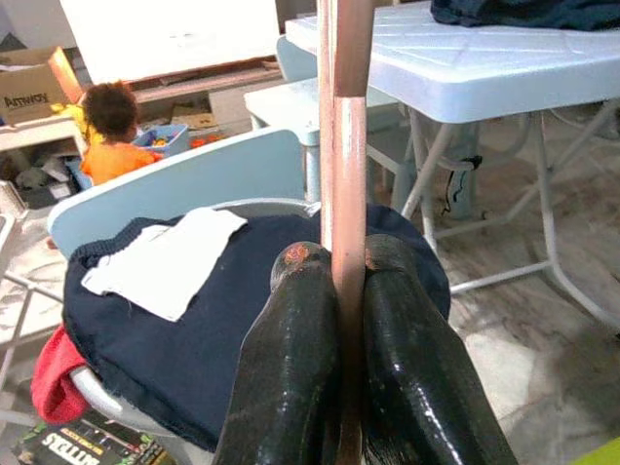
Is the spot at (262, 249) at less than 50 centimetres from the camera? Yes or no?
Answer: yes
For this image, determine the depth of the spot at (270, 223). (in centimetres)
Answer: 38.1 centimetres
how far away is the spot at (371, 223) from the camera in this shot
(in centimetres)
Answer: 44.0 centimetres
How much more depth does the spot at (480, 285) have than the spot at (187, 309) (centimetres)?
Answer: 76.8 centimetres
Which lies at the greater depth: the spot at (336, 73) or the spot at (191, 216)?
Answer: the spot at (191, 216)
